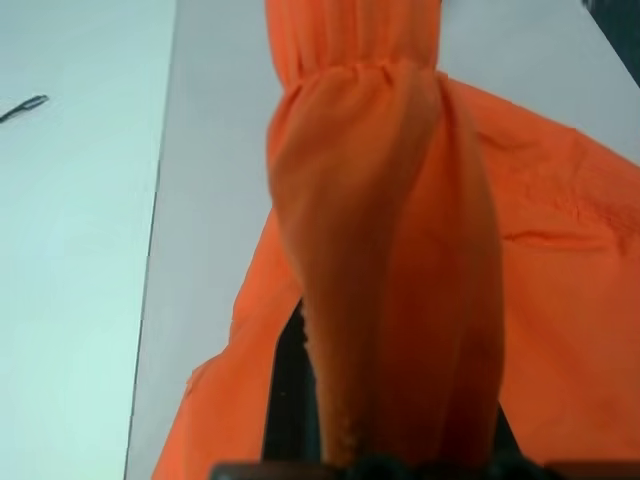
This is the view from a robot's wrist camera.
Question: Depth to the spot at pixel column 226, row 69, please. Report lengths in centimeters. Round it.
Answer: 39 cm, roughly.

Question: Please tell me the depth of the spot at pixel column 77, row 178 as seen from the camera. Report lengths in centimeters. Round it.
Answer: Estimated at 38 cm.

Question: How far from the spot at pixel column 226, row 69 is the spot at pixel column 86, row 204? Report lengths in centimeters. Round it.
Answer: It's about 19 cm.

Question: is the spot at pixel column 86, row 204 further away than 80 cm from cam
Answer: no

